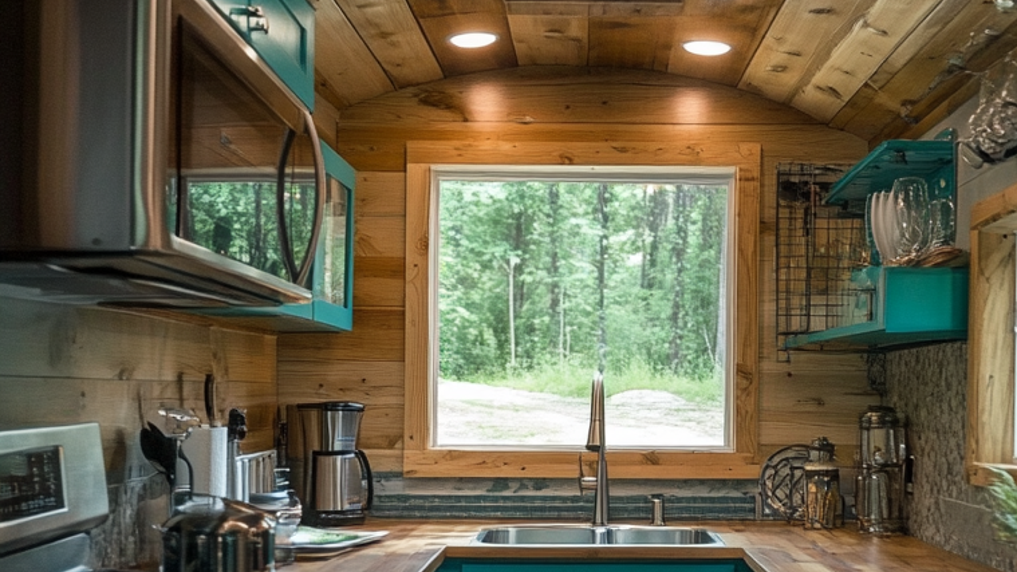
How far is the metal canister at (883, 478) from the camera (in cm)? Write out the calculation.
Opposite edges: (885, 406), (877, 534)
True size ≈ 37.0 cm
Apparent size = √((885 - 877)² + (534 - 406)²) = 128 px
Focal length ≈ 1260 px
Distance from the camera = focal length · true size / apparent size = 1260 · 37.0 / 128 = 364.2 cm
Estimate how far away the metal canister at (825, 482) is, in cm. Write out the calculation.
Opposite edges: (823, 436), (823, 528)
True size ≈ 27.4 cm
Apparent size = 528 - 436 = 92 px
Distance from the camera = focal length · true size / apparent size = 1260 · 27.4 / 92 = 375.3 cm
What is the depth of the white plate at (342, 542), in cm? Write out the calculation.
Opposite edges: (290, 537), (387, 537)
True size ≈ 23.3 cm
Apparent size = 387 - 290 = 97 px
Distance from the camera = focal length · true size / apparent size = 1260 · 23.3 / 97 = 302.7 cm
